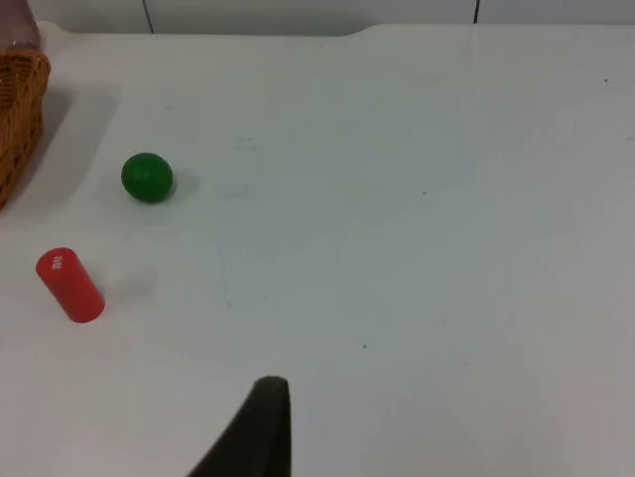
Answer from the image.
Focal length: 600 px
The real-world distance between the ball at column 147, row 178 and the basket at column 20, row 110 is approximately 14.0 cm.
The real-world distance between the spot at pixel column 604, row 337 and the spot at pixel column 451, row 344 is approximately 10.9 cm.
The real-world distance between the spot at pixel column 539, row 144 and the spot at pixel column 530, row 60 is approximately 15.0 cm.
The real-world distance between the spot at pixel column 468, row 240 and the spot at pixel column 196, row 163 is approximately 27.1 cm.
From the viewpoint of this photo, the ball at column 147, row 178 is 53.7 cm away.
The camera sees the spot at pixel column 403, row 238 at a depth of 51.3 cm.
The estimated depth of the basket at column 20, row 110 from the camera is 56.0 cm.
From where the picture was taken, the spot at pixel column 196, row 163 is about 59.4 cm away.
